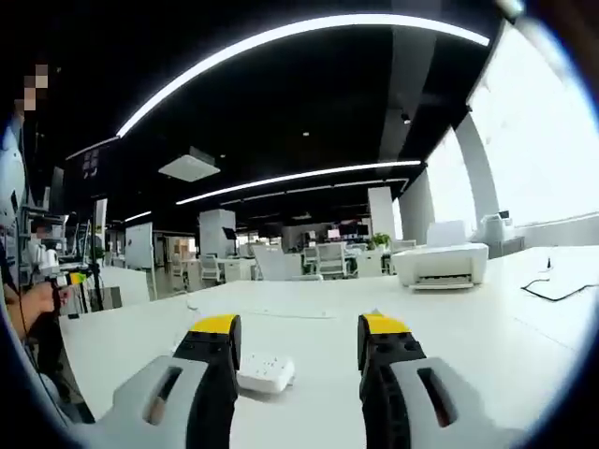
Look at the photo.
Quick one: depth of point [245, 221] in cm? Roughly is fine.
617 cm.
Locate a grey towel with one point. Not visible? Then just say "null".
null
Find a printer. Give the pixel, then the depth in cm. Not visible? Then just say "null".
[440, 265], 62 cm
